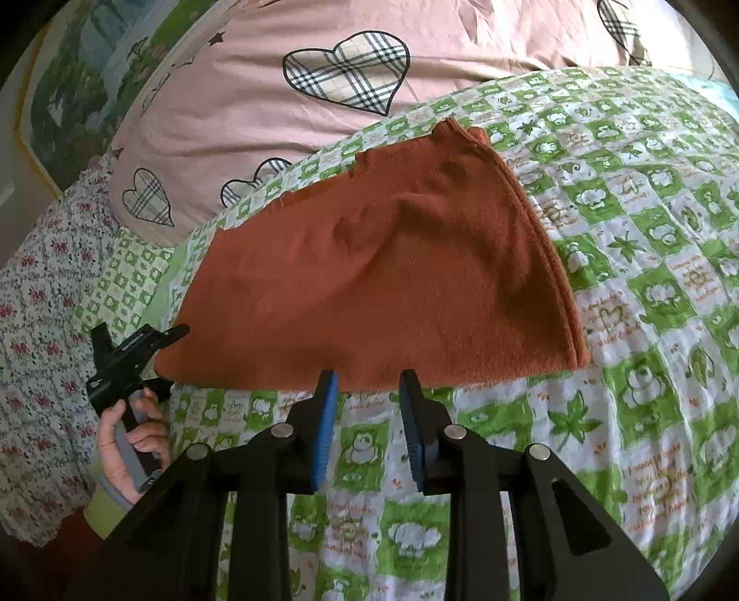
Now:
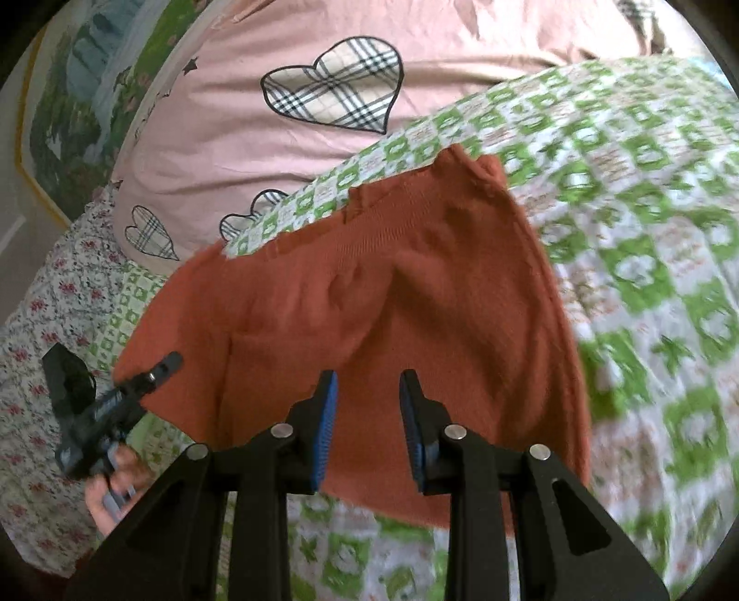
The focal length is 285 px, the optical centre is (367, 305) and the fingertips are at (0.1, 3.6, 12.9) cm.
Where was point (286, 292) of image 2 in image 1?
[294, 233]
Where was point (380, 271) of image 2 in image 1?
[384, 209]
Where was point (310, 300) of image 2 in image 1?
[315, 238]
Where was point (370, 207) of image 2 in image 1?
[375, 165]
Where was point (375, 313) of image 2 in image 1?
[381, 238]
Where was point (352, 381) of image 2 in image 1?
[363, 286]
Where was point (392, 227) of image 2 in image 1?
[395, 178]
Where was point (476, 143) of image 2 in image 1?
[467, 121]
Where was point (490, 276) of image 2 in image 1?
[479, 202]
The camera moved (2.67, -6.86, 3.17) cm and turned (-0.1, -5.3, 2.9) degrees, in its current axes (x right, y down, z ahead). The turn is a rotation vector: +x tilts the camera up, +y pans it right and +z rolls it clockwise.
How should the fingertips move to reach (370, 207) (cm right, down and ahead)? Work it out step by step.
In image 1: (375, 165)
Lens distortion: too large to triangulate
Depth by eye ≈ 27.9 cm
Right of the camera ≈ 0.3 cm
Down from the camera ≈ -10.1 cm
Offset = (right, down, depth) - fingertips = (0.3, -10.1, 27.9) - (0.1, 3.6, 12.9) = (0.2, -13.7, 15.0) cm
Is that point where the fingertips would close? no
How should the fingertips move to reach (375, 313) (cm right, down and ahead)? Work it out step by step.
In image 1: (381, 238)
Lens distortion: small
Corrected for the turn = (381, 238) rotated by (0.1, 5.3, -2.9) degrees = (404, 236)
Disparity in y = 236 - 313 = -77 px
Pixels from centre = 236 - 305 = -69 px
Depth = (focal length · move down - pixels from centre · move ahead) / disparity = (285 · (-6.86) - (-69) · 3.17) / (-77) = (-1955.1 - (-218.73)) / (-77) = -1736.37 / (-77) = 22.6 cm
Right of the camera = (x - centre x) · depth / focal length = (375 - 367) · 22.6 / 285 = 0.6 cm
Down from the camera = (y - centre y) · depth / focal length = (313 - 305) · 22.6 / 285 = 0.6 cm
Offset = (right, down, depth) - fingertips = (0.6, 0.6, 22.6) - (0.1, 3.6, 12.9) = (0.5, -3.0, 9.7) cm
Is that point where the fingertips would close? no
